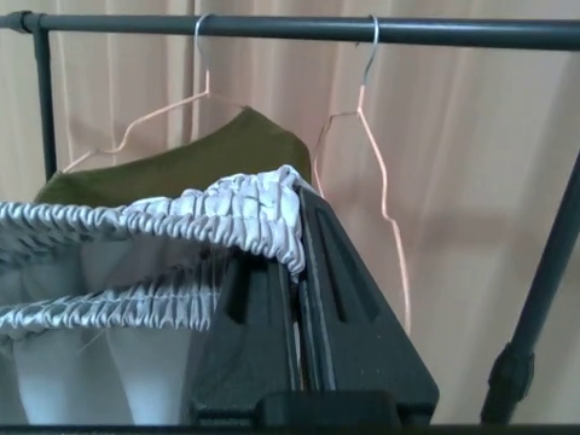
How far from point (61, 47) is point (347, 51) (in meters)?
0.585

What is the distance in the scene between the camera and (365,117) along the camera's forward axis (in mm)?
653

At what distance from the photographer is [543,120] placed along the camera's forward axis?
58.3 centimetres

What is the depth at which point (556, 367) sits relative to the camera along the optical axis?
719 millimetres

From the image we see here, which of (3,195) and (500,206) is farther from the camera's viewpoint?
(3,195)

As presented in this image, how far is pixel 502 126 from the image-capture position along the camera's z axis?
601 mm

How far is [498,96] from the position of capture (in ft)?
1.927

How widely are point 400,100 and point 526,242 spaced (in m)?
0.303

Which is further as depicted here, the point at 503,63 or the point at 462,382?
the point at 462,382

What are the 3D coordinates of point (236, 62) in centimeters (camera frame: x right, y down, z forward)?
(-9.3, -26.9, 67.5)

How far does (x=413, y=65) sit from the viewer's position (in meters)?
0.602

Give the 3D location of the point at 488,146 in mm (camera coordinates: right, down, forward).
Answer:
(301, -107, 618)

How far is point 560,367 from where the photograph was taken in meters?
0.717

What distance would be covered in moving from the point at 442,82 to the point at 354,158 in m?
0.175

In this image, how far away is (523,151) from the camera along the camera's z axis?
1.988 feet

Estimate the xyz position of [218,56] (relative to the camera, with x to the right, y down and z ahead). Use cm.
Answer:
(-12.6, -28.2, 67.9)

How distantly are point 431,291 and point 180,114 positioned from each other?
57.8 cm

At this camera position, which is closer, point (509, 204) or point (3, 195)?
point (509, 204)

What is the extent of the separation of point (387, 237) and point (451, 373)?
0.311 metres

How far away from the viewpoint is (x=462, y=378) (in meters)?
0.784

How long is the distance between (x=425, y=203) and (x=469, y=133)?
12.9 cm
